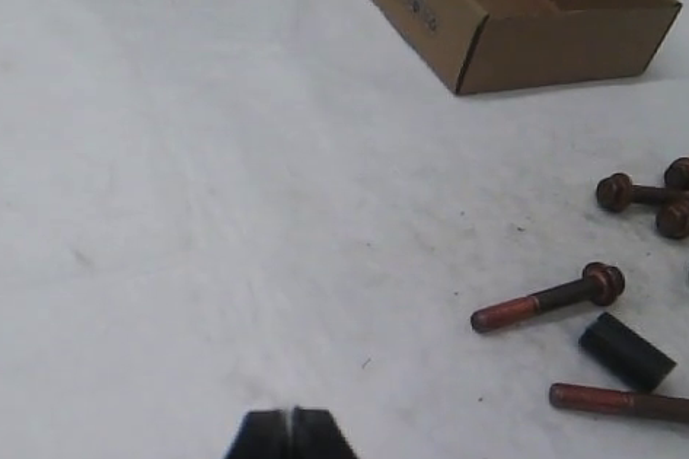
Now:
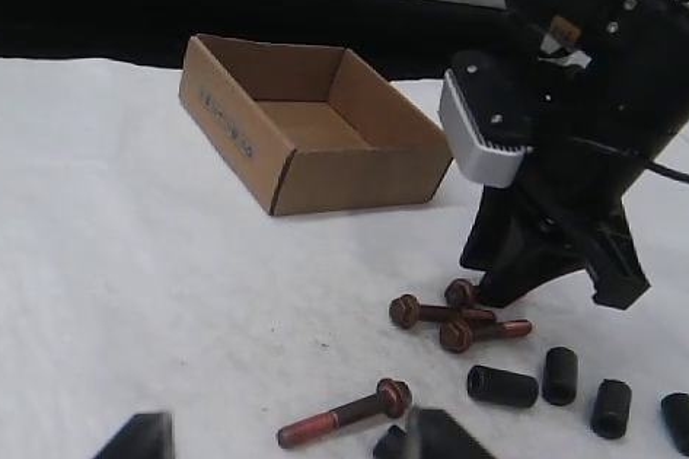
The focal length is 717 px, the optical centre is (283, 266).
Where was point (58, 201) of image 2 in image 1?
[238, 86]
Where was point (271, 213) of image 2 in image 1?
[457, 92]
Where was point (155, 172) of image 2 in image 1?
[332, 54]
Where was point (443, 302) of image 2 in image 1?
[661, 183]
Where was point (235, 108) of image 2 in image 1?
out of view
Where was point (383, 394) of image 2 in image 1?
[591, 279]
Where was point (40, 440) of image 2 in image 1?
[234, 313]
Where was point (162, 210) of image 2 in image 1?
[341, 92]
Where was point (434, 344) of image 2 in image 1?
[649, 230]
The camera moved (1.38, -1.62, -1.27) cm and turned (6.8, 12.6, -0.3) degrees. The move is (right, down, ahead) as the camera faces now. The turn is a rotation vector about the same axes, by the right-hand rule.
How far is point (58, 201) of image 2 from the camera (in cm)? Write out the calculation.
Match in image 1: (238, 86)
Lens distortion: small
Corrected for the turn = (238, 86) rotated by (-6.8, -12.6, 0.3) degrees = (78, 169)
Disparity in y = 169 - 201 = -32 px
Pixels from centre = 169 - 266 = -97 px
Depth = (focal length * move down - pixels from centre * move ahead) / disparity = (717 * (-1.62) - (-97) * (-1.27)) / (-32) = (-1161.54 - 123.19) / (-32) = -1284.73 / (-32) = 40.1 cm
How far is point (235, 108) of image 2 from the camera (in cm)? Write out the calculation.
Match in image 1: out of view, so can't triangulate
Depth: about 46.9 cm
